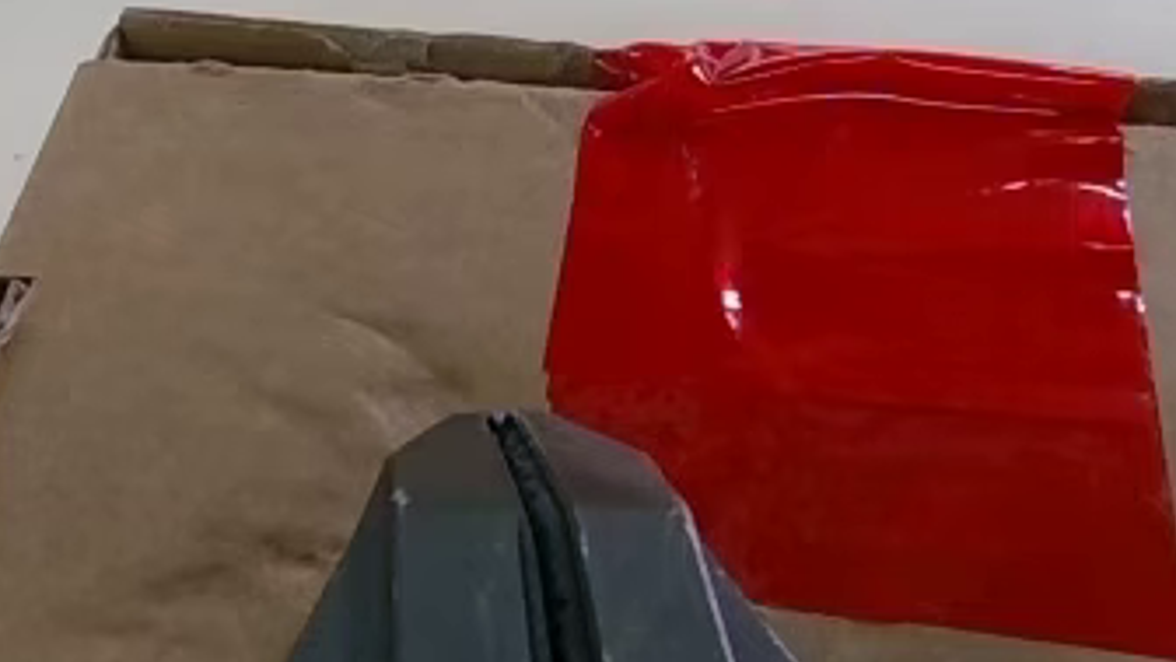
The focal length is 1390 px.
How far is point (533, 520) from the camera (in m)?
0.075
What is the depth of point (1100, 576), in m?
0.095
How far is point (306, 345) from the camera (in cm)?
11.3
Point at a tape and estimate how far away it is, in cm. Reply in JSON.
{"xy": [883, 338], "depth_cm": 10.9}
